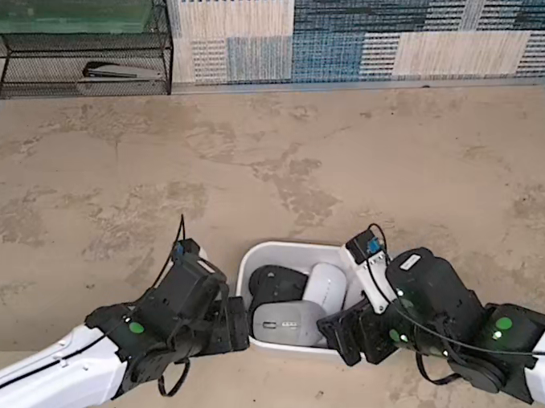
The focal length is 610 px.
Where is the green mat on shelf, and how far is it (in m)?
(26, 14), 0.998 m
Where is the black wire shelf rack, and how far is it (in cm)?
(40, 8), 99.8 cm
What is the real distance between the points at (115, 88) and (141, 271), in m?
0.34
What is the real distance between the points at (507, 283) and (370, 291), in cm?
35.6
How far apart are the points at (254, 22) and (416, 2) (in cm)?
30.4
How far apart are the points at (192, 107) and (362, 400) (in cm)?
62.3
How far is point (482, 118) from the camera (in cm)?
118.3
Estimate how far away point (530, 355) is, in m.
0.56
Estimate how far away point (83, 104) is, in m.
1.20
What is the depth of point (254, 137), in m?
1.15
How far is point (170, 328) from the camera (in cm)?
64.9
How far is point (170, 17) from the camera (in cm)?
113.1
